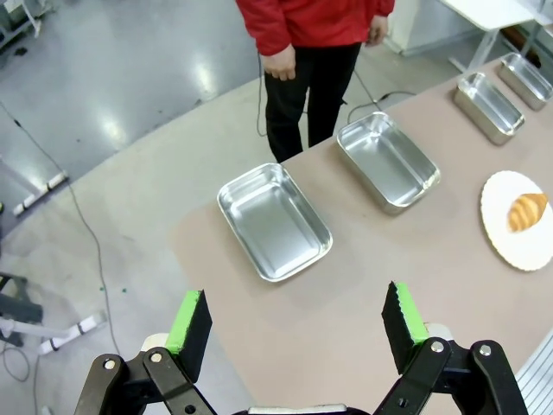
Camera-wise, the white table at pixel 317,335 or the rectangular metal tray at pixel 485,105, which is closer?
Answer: The white table
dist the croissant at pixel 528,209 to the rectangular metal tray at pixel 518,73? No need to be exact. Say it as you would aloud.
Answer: Fifty-five centimetres
